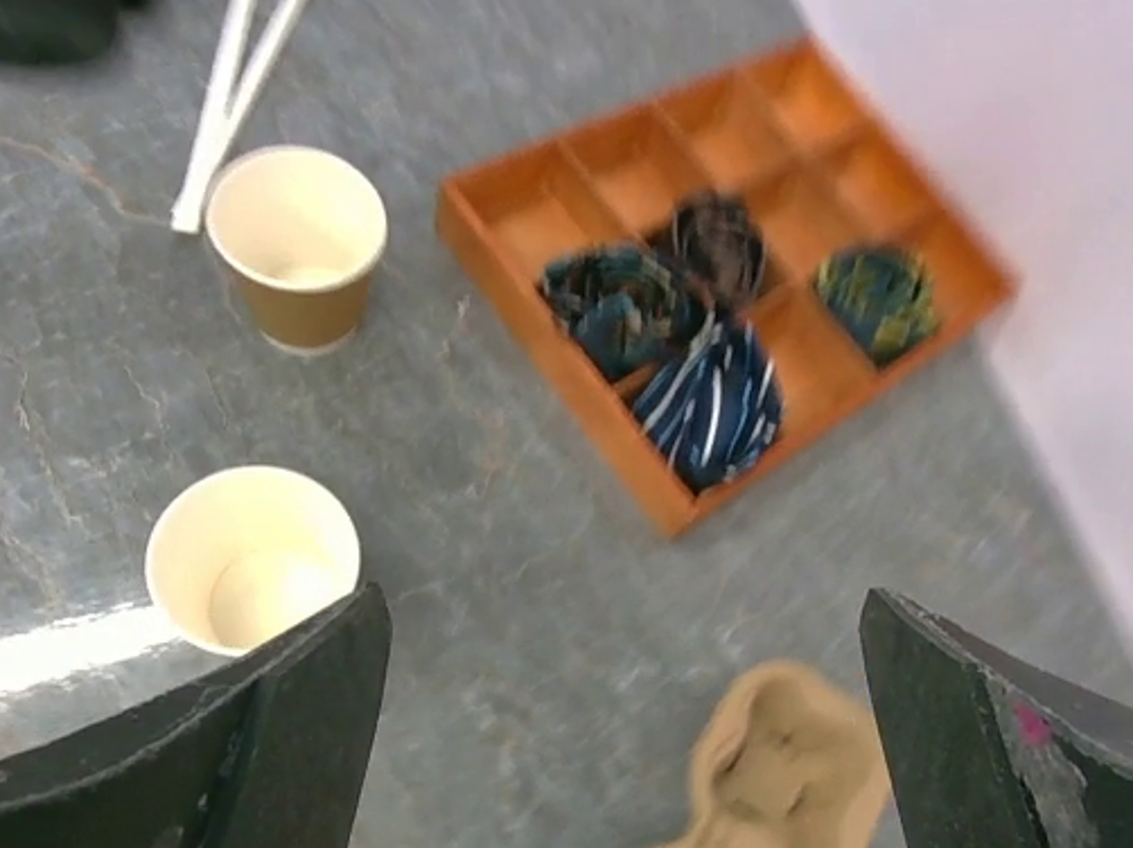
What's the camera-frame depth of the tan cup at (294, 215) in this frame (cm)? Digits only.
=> 47.4
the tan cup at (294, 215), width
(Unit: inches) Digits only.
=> 3.4
